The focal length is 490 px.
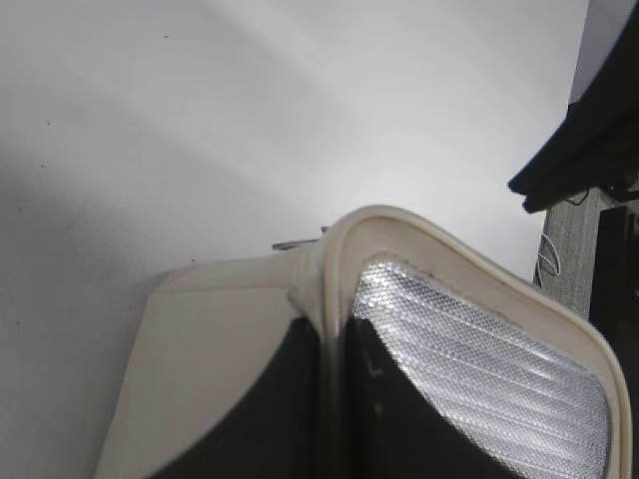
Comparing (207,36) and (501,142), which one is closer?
(207,36)

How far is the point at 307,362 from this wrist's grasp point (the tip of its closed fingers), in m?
0.028

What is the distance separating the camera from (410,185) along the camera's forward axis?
33.3 centimetres

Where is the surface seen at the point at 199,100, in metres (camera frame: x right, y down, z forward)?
(-0.064, -0.065, 0.261)

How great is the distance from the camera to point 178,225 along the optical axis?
244 millimetres

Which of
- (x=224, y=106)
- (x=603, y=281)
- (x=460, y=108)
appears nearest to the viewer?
(x=224, y=106)

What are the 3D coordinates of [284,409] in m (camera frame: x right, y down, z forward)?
(-0.006, 0.030, 0.079)

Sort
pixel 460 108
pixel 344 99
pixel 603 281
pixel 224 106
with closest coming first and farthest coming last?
pixel 224 106 < pixel 344 99 < pixel 460 108 < pixel 603 281

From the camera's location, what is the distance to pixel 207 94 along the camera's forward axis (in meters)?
0.264

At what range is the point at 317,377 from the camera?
9.7 centimetres

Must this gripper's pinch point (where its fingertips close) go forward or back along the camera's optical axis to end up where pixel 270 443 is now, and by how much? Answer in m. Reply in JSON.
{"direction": "back", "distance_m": 0.051}

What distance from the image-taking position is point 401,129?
1.106ft

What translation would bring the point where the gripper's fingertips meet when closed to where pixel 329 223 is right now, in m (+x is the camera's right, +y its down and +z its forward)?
(0.004, -0.035, 0.172)

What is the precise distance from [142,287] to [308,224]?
0.321ft

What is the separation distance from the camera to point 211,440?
7.0 cm

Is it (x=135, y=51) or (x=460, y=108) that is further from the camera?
(x=460, y=108)

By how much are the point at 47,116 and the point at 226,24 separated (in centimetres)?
10.9

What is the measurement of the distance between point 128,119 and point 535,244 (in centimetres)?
31.6

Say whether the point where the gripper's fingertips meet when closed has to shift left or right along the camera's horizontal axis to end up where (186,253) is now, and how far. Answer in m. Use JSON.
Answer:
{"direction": "left", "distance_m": 0.069}

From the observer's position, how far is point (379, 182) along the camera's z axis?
1.046 ft

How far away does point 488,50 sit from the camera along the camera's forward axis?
15.94 inches

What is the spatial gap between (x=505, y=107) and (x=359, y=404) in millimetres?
373

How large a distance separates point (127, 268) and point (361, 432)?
0.177 m

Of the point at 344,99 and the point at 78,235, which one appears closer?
the point at 78,235

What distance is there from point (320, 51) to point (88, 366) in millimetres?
220

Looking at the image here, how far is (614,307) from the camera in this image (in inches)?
16.54

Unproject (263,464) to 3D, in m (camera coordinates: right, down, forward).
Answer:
(-0.007, 0.031, 0.064)
